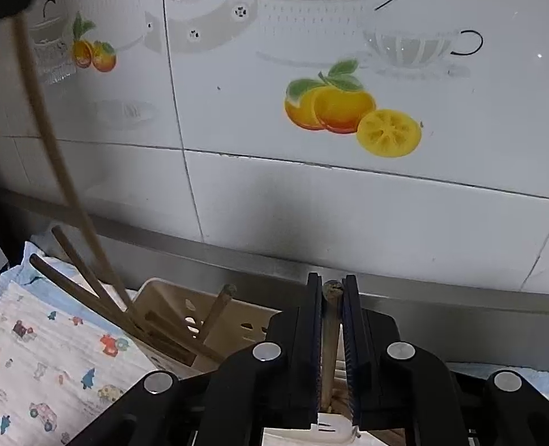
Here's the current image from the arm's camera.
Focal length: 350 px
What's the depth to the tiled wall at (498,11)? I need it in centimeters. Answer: 15.0cm.
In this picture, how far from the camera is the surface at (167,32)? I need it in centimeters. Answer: 23.7cm.
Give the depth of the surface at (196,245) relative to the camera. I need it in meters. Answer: 0.369m.
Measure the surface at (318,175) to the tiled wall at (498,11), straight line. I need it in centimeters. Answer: 18.1cm.
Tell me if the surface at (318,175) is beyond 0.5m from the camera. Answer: No.
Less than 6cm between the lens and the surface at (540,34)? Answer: No.
